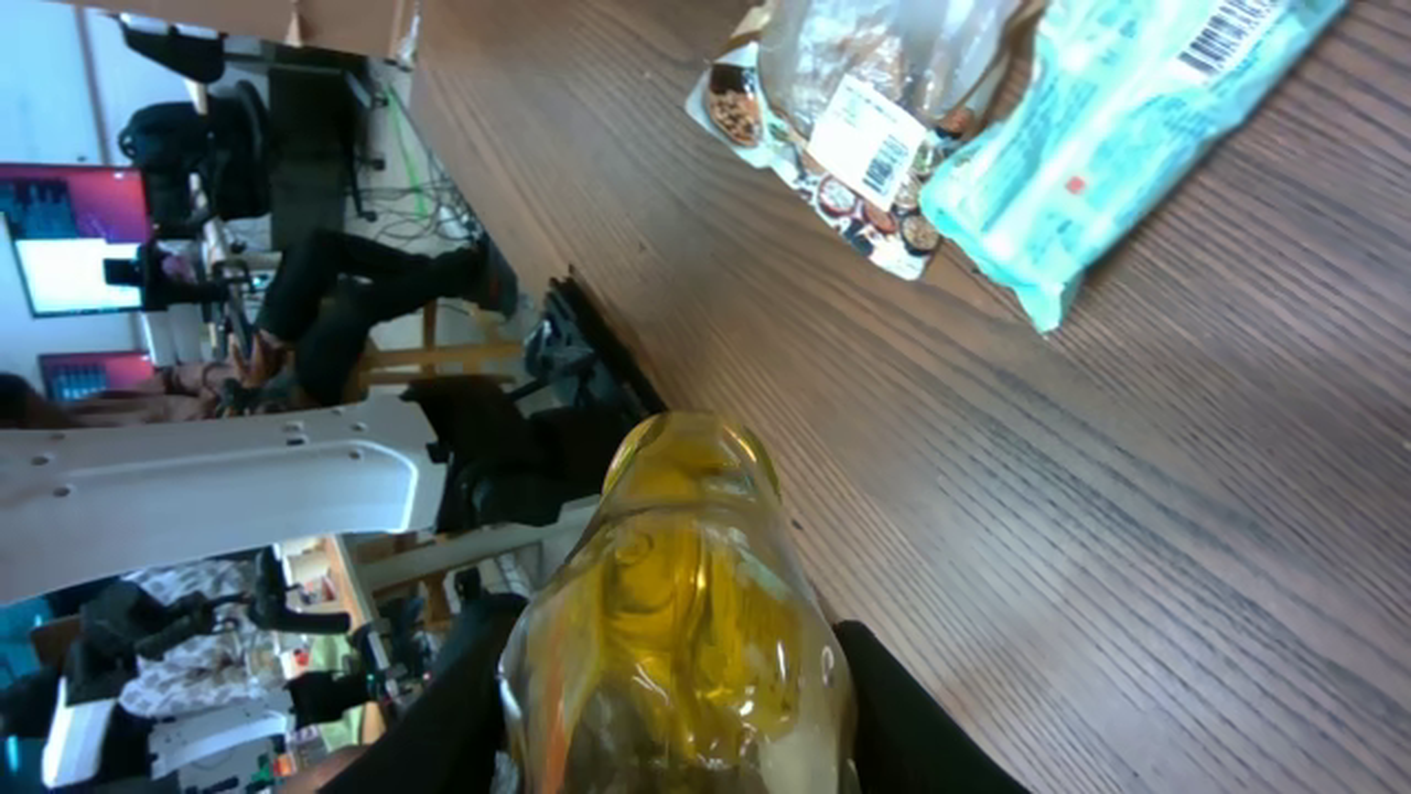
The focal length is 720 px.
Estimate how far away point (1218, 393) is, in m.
0.242
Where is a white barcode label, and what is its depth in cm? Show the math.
Location: (869, 135)
Endpoints: (842, 182), (892, 102)
Size in the image = sqrt((892 - 842)^2 + (182 - 102)^2) = 94 px
Real size ≈ 3.9 cm
Distance = focal length * real size / size in the image = 720 * 3.9 / 94 = 29.9 cm
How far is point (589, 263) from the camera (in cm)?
55.6
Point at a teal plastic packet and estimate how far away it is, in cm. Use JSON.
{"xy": [1158, 69], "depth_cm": 22.4}
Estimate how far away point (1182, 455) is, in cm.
25.3
